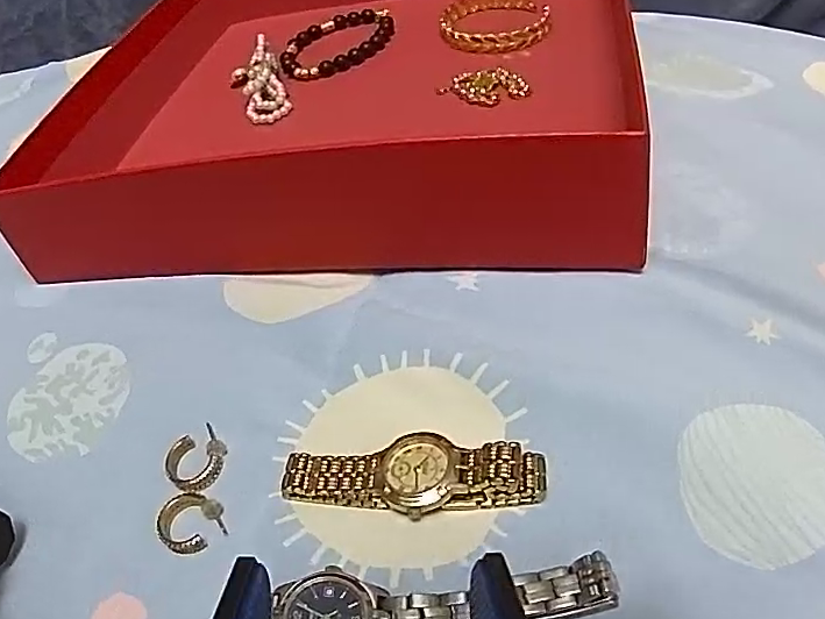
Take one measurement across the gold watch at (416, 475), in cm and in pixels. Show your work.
Physical size ~ 6.9 cm
Endpoints: (282, 494), (543, 458)
Size in pixels = sqrt((543 - 282)**2 + (494 - 458)**2) = 263 px
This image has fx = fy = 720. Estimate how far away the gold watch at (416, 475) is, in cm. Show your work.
Depth = focal length * physical size / size in pixels = 720 * 6.9 / 263 = 18.9 cm
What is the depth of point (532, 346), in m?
0.200
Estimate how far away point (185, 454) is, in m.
0.206
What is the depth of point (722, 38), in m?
0.288
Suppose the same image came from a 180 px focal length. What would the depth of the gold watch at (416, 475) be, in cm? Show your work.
Depth = focal length * physical size / size in pixels = 180 * 6.9 / 263 = 4.7 cm
